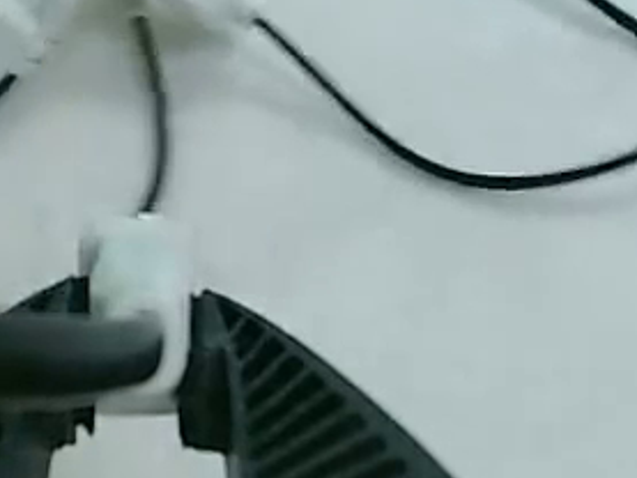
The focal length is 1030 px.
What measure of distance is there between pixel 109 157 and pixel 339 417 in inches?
7.44

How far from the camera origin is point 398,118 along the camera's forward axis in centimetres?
28.2

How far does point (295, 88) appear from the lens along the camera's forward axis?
0.290 meters

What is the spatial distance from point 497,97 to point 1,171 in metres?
0.138

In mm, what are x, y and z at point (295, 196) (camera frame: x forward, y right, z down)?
(271, -6, -11)

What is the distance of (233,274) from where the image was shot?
26.0cm

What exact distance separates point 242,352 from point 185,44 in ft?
0.646

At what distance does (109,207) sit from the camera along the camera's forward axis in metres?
0.273

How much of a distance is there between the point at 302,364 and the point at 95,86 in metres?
0.200

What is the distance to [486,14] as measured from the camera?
29.9cm

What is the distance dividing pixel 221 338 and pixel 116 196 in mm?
162

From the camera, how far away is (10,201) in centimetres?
27.7

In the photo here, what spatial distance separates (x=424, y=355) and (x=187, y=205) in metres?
0.072

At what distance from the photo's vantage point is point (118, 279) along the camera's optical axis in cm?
12.3

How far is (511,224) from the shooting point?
0.866 ft

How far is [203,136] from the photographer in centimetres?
28.3

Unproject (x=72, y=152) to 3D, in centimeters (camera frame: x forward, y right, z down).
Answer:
(28.4, -6.9, -2.4)

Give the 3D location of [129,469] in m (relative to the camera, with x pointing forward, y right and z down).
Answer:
(0.236, -0.043, 0.052)
